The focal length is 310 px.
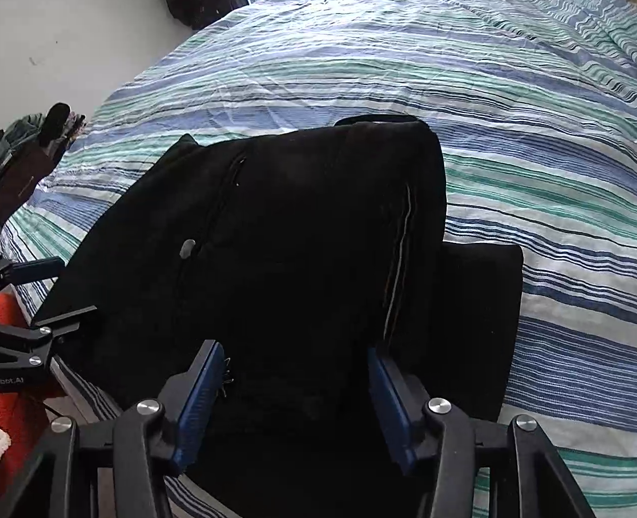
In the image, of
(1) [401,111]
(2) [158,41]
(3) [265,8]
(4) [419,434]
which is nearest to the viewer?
(4) [419,434]

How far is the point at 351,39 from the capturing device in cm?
47.2

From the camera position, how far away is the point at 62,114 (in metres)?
1.19

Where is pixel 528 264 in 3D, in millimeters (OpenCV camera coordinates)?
(130, 3, 160)

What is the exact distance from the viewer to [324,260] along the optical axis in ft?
0.42

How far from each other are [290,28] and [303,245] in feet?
2.60

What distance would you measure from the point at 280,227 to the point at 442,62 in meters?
0.40

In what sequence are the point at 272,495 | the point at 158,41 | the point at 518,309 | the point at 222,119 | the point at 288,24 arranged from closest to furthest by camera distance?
the point at 272,495, the point at 518,309, the point at 222,119, the point at 288,24, the point at 158,41

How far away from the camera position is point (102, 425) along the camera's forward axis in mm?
61

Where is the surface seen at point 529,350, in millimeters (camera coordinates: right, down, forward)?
(115, 48, 135)

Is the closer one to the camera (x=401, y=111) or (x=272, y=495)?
(x=272, y=495)

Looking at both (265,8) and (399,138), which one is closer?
(399,138)

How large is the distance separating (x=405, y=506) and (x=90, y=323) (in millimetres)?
203

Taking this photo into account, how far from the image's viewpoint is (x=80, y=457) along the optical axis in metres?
0.05

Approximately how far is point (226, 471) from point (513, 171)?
0.918 ft

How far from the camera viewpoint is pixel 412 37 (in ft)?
1.46

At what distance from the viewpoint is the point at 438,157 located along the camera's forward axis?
140 millimetres

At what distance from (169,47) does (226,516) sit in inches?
113.89

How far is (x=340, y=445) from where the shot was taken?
0.407 feet

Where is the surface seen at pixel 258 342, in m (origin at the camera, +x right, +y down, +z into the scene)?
(-0.026, 0.036, 0.130)

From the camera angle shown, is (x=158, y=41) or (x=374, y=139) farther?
(x=158, y=41)

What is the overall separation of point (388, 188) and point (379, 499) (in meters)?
0.14

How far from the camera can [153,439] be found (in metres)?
0.06
